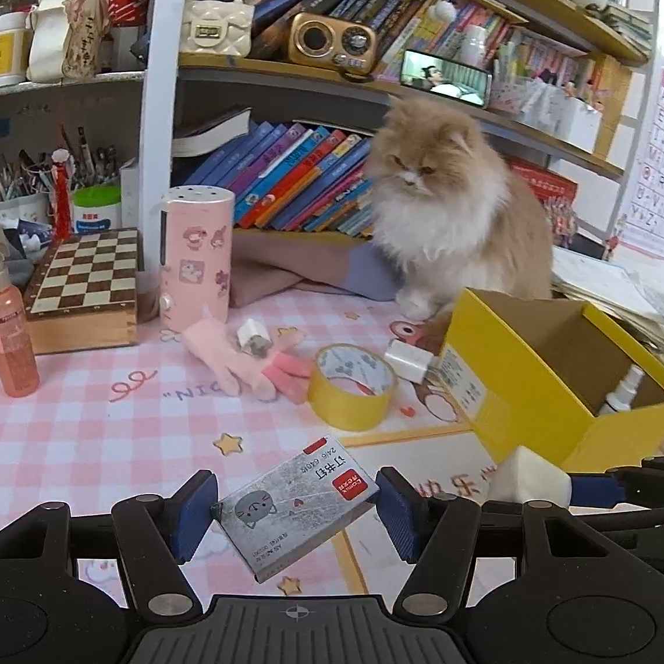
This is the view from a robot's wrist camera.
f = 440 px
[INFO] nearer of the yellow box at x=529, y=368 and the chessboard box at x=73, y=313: yellow box
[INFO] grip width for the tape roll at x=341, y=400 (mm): 79
